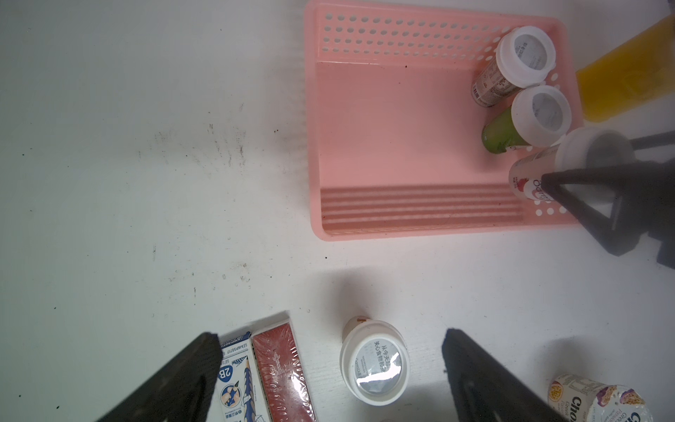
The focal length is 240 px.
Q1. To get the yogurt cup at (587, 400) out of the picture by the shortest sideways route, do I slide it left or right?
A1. right

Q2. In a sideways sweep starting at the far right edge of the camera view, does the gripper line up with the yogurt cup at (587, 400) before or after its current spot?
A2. before

